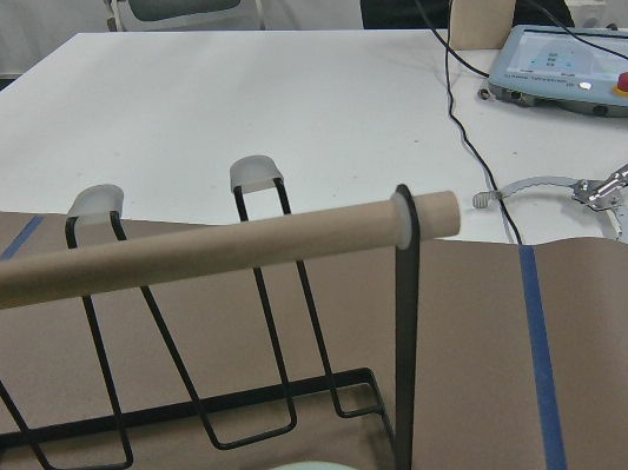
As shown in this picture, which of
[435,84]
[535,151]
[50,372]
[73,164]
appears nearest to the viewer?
[50,372]

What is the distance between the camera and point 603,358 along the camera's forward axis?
322 mm

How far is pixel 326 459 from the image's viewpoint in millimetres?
283

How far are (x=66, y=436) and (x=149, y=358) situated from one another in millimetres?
65

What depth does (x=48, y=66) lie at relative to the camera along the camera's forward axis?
3.358 ft

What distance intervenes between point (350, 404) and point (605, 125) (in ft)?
1.915

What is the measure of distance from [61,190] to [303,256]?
0.633 metres

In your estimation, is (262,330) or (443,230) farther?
(262,330)

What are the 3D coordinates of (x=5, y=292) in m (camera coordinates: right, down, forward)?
(-0.086, 0.016, 0.151)

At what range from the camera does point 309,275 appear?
395 mm

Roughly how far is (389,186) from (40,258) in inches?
20.64

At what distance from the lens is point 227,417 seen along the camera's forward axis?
0.309 metres

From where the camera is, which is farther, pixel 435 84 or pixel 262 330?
pixel 435 84

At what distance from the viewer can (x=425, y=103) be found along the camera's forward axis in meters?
0.796

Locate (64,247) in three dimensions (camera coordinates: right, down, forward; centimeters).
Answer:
(-20.2, 1.1, 44.2)

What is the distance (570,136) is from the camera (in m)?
0.699

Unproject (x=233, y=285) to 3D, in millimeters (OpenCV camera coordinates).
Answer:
(-58, 36, 393)

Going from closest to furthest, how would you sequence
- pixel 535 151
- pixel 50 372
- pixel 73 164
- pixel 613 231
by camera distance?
pixel 50 372 < pixel 613 231 < pixel 535 151 < pixel 73 164

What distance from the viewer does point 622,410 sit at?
0.295 metres

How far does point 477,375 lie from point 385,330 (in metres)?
0.062

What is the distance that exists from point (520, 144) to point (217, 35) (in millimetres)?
647

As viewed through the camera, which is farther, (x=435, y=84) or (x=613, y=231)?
(x=435, y=84)

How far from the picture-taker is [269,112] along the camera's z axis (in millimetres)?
816
